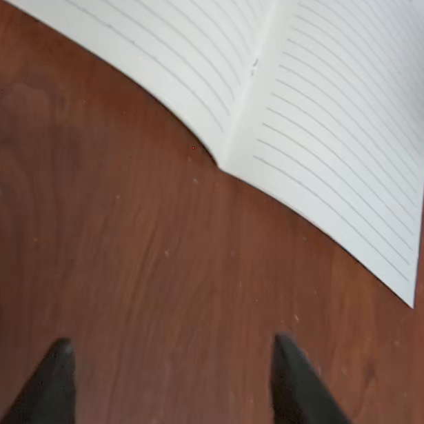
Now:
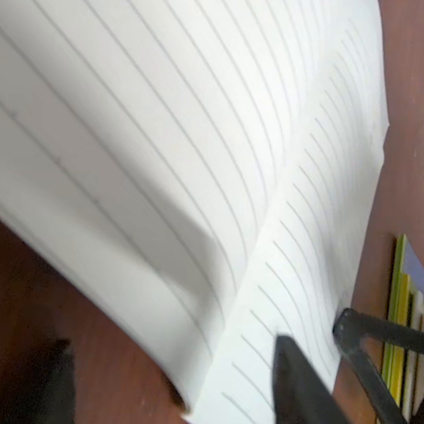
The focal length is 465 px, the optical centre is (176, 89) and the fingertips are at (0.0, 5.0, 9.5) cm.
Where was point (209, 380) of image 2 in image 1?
[236, 146]
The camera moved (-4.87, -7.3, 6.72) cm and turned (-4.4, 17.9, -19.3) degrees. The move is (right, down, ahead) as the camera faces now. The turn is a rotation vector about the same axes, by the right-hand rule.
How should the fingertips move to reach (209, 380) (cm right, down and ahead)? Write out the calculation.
Same point in image 1: (236, 146)
Lens distortion: small
With the camera's turn undone = (236, 146) rotated by (4.4, -17.9, 19.3) degrees = (76, 103)
Shift in y = 103 - 380 = -277 px
Pixels from centre = 103 - 89 = 14 px
Depth = (focal length * move down - pixels from centre * move ahead) / shift = (465 * (-7.3) - 14 * 6.72) / (-277) = (-3394.5 - 94.08) / (-277) = -3488.58 / (-277) = 12.6 cm
Right of the camera: about 0.9 cm
Down from the camera: about 7.4 cm
Offset = (right, down, depth) - fingertips = (0.9, 7.4, 12.6) - (0.0, 5.0, 9.5) = (0.9, 2.4, 3.1) cm
Would the fingertips close on that exact spot? no
